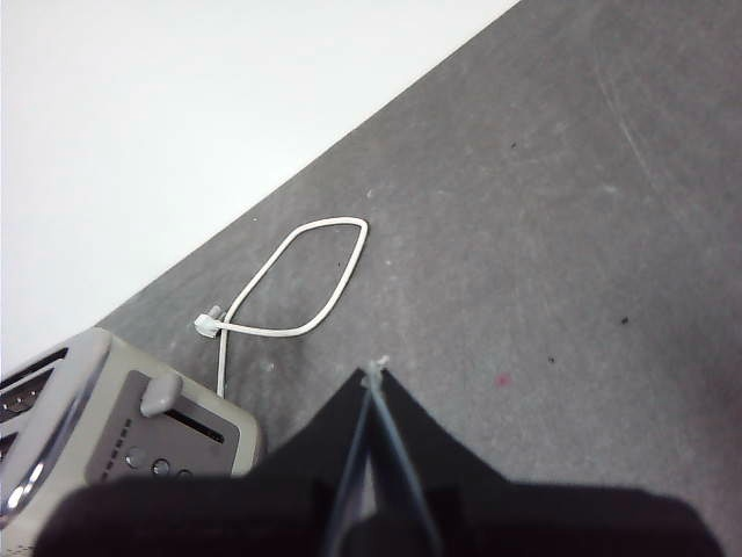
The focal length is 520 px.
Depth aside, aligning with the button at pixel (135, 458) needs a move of 0.163 metres left and 0.167 metres down.
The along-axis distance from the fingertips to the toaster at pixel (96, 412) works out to 0.172 metres.
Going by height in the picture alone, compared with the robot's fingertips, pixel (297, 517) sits lower.
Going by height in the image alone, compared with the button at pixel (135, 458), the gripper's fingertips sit higher.
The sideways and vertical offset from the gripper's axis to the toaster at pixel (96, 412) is 0.184 metres left and 0.133 metres down.
